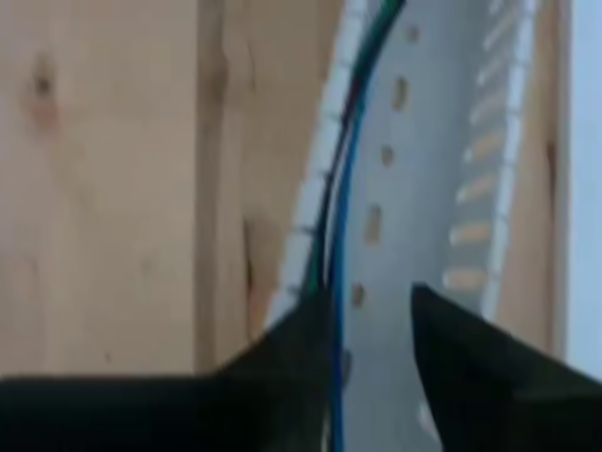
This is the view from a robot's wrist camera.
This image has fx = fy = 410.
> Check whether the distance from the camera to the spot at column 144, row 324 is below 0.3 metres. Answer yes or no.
yes
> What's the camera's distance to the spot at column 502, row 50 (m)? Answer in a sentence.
The camera sees the spot at column 502, row 50 at a depth of 0.154 metres.
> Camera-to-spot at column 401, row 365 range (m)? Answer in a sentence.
The picture puts the spot at column 401, row 365 at a depth of 0.137 metres.
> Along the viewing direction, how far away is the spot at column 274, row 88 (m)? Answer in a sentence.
The spot at column 274, row 88 appears at a camera distance of 0.149 metres.
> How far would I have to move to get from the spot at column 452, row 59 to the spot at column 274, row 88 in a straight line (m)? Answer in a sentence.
Measured in 3D, the distance from the spot at column 452, row 59 to the spot at column 274, row 88 is 0.070 metres.
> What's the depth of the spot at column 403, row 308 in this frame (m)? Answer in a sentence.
Relative to the camera, the spot at column 403, row 308 sits at a depth of 0.140 metres.
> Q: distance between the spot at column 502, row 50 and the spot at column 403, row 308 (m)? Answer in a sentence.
The distance from the spot at column 502, row 50 to the spot at column 403, row 308 is 0.108 metres.
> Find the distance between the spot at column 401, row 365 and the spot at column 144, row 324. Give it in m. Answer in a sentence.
In the real scene, the spot at column 401, row 365 and the spot at column 144, row 324 are separated by 0.087 metres, point to point.
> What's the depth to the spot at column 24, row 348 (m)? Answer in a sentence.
Looking through the camera, the spot at column 24, row 348 is about 0.134 metres away.
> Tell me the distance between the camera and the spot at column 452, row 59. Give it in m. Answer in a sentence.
Measured from the camera, the spot at column 452, row 59 is 0.153 metres away.
